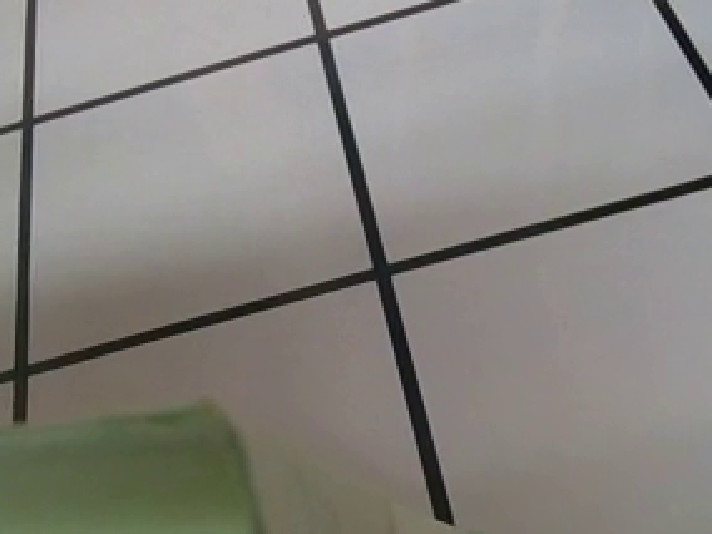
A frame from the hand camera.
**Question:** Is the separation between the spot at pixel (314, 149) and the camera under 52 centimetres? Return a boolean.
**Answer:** True

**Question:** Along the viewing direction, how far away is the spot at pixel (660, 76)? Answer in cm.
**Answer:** 28.1

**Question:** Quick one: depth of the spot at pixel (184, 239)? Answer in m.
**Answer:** 0.280

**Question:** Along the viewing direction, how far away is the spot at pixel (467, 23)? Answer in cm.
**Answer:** 31.2

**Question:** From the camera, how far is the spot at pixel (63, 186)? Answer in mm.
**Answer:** 305

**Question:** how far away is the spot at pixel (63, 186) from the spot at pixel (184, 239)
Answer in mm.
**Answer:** 50

